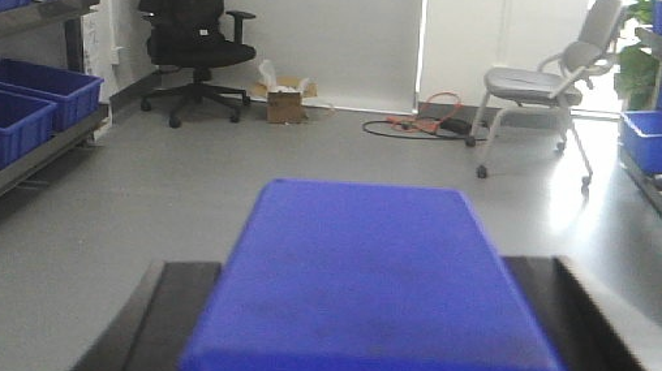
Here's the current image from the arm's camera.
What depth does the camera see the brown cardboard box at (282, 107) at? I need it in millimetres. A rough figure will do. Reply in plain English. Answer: Approximately 3552 millimeters.
